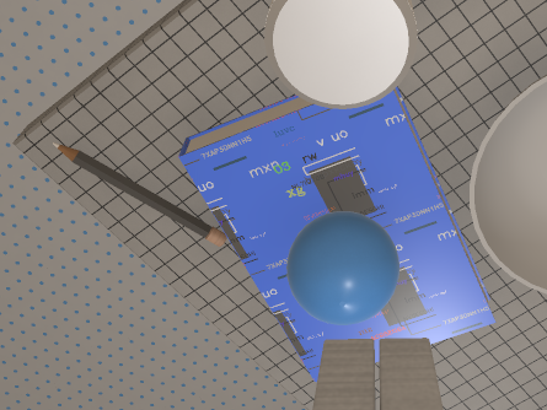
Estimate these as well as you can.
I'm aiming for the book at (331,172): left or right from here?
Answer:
Left
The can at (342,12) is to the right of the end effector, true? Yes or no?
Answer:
No
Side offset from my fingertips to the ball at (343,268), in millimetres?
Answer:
Left: 16 mm
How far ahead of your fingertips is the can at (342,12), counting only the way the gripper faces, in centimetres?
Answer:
22.9 cm
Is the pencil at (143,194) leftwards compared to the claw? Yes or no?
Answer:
Yes
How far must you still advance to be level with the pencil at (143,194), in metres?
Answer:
0.341 m
